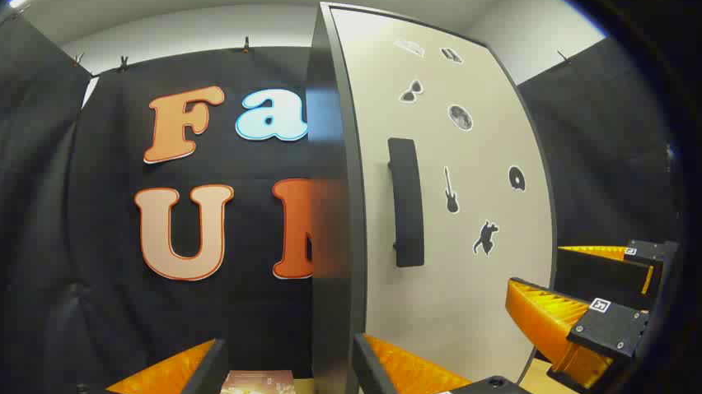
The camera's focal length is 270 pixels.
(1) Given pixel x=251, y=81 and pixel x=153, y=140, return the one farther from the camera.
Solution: pixel x=251, y=81
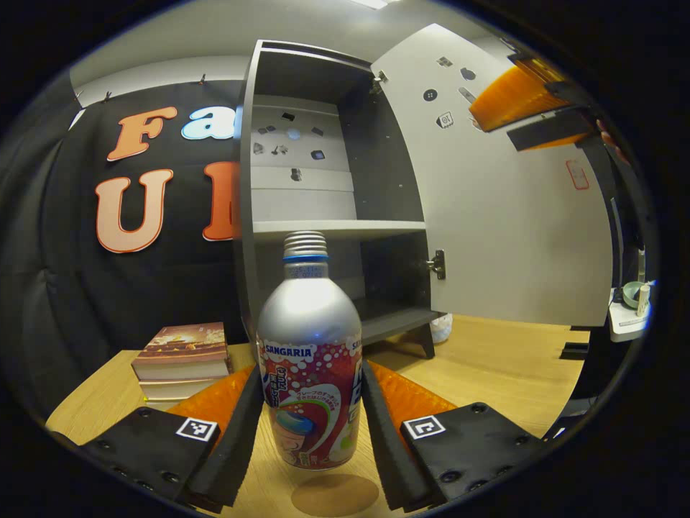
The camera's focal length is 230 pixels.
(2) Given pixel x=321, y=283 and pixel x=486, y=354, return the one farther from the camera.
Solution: pixel x=486, y=354
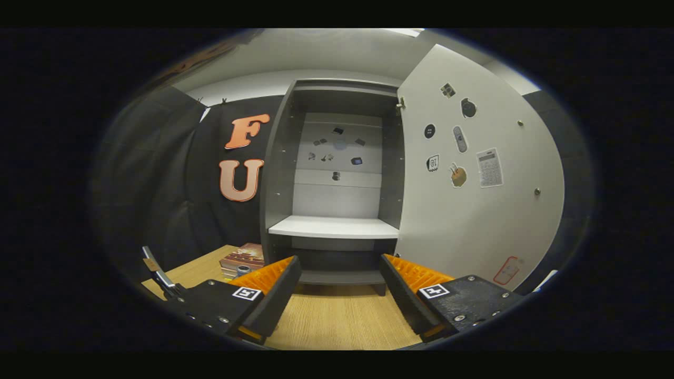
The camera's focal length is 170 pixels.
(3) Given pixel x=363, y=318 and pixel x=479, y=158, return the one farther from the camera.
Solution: pixel x=363, y=318
